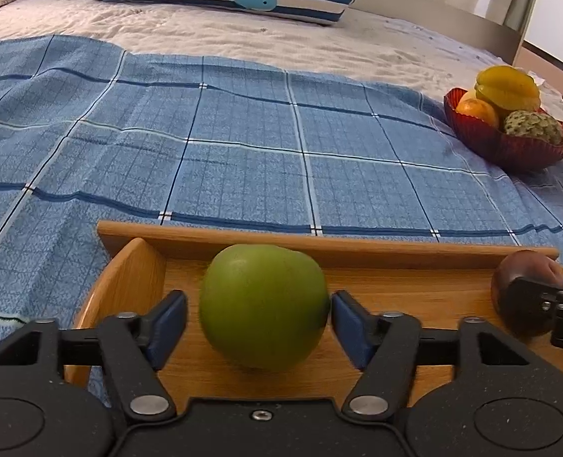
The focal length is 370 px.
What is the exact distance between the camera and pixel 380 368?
76mm

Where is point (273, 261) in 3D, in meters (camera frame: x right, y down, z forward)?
(-0.003, 0.012, 0.140)

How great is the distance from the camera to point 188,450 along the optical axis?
0.051 m

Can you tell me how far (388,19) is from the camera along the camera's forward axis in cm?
124.1

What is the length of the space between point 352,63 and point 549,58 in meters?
1.100

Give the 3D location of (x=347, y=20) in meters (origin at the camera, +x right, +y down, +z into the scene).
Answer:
(0.207, -0.625, 0.994)

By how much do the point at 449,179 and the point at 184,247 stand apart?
29.9 centimetres

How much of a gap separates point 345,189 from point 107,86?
284 mm

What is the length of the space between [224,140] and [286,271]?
22.6 cm

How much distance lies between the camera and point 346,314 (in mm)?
118

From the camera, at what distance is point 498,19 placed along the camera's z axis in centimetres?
131.6

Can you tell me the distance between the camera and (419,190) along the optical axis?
0.346 m

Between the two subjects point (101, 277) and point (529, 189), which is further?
point (529, 189)

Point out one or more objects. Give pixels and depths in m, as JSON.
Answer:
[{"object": "green apple", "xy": [263, 305], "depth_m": 0.132}, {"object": "blue checked cloth", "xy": [212, 161], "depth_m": 0.309}]

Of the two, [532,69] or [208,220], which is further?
[532,69]

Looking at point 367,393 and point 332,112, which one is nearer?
point 367,393

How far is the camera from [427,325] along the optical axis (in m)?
0.214

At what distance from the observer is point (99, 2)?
787 mm
